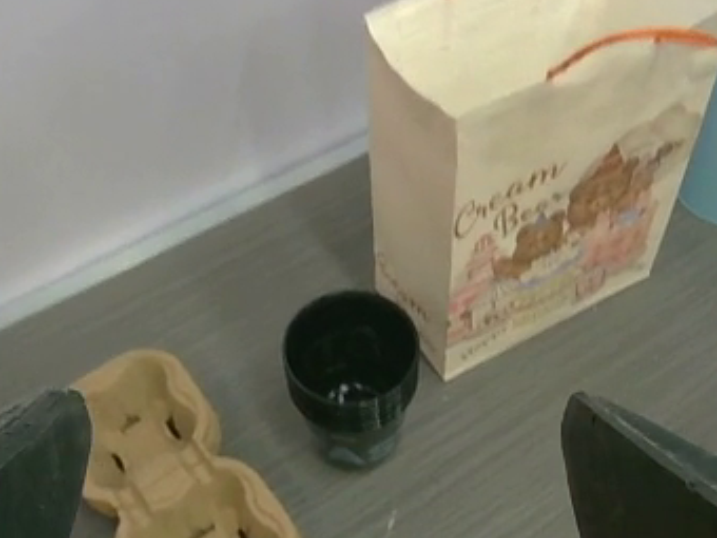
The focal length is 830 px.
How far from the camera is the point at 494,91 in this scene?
627 millimetres

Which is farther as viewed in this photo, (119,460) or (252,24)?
(252,24)

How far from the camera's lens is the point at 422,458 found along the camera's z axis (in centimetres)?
62.2

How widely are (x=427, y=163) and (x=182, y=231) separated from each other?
33.6cm

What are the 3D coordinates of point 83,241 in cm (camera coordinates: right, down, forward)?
(-25.1, -2.5, 75.0)

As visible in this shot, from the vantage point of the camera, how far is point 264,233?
2.520ft

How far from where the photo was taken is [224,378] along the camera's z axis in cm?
67.2

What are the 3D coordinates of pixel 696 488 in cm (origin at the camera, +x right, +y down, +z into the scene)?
(4.0, 2.6, 9.6)

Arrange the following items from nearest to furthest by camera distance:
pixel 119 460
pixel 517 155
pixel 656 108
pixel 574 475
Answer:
pixel 574 475
pixel 517 155
pixel 656 108
pixel 119 460

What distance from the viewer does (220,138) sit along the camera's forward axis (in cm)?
76.3

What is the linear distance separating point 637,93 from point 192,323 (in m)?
0.40

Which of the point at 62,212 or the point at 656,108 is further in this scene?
the point at 62,212

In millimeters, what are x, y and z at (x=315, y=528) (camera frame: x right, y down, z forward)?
(-31, 188, 590)

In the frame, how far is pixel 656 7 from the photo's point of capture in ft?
1.88

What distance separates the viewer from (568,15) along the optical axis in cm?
61.9

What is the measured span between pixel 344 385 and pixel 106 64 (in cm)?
30.9

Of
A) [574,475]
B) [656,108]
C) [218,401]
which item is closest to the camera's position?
[574,475]

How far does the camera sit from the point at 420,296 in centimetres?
62.3

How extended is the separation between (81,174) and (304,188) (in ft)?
0.69

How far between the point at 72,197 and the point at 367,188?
269 mm

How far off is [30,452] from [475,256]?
459 millimetres

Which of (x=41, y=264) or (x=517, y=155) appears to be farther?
(x=41, y=264)

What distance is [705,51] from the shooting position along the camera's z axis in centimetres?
52.6
